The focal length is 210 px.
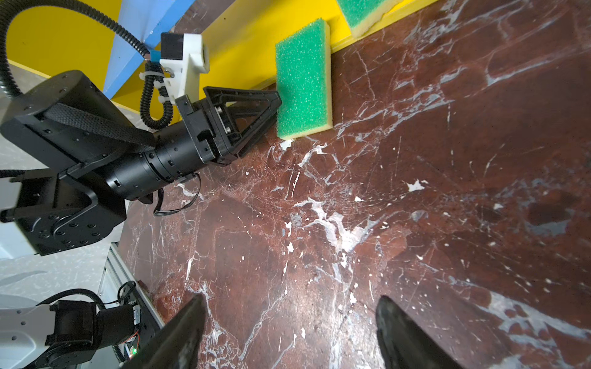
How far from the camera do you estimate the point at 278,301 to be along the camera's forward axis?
0.798ft

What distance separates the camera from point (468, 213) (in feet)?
0.509

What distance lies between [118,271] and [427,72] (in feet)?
2.543

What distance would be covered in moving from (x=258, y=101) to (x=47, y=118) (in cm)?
18.0

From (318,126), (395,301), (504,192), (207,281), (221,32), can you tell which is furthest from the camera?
(221,32)

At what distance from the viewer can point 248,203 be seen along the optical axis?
30.1cm

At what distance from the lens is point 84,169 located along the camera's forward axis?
7.49 inches

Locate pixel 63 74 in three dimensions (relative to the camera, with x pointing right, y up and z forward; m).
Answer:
(-0.195, 0.091, 0.180)

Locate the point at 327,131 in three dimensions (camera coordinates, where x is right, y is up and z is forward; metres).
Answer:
(0.046, 0.059, 0.241)

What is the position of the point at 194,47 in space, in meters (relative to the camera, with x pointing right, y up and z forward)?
(-0.104, 0.145, 0.233)

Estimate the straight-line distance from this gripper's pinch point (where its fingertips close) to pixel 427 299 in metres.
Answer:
0.133

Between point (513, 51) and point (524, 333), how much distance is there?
0.601ft

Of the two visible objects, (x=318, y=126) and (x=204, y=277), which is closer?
(x=318, y=126)

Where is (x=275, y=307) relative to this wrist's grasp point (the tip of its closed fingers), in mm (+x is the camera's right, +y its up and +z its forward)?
(-13, -83, 150)

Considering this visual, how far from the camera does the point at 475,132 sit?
160 mm

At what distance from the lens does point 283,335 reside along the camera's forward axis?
232mm

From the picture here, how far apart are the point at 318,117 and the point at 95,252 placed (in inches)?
30.70

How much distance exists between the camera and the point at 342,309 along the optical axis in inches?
7.82

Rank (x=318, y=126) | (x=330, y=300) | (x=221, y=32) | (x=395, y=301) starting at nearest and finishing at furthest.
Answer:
(x=395, y=301) < (x=330, y=300) < (x=318, y=126) < (x=221, y=32)

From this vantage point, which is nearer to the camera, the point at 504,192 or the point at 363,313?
the point at 504,192

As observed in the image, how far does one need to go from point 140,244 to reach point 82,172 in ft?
1.293

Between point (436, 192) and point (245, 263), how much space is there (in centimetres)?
23.4

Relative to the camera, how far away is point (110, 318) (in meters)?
0.391

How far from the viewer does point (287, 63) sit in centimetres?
25.6

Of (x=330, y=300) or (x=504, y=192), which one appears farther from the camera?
(x=330, y=300)

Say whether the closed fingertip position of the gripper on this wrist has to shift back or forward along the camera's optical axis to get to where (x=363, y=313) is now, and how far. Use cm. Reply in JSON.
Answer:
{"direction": "forward", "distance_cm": 9.2}

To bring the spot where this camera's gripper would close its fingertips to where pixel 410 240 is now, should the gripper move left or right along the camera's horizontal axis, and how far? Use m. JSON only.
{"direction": "right", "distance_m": 0.104}
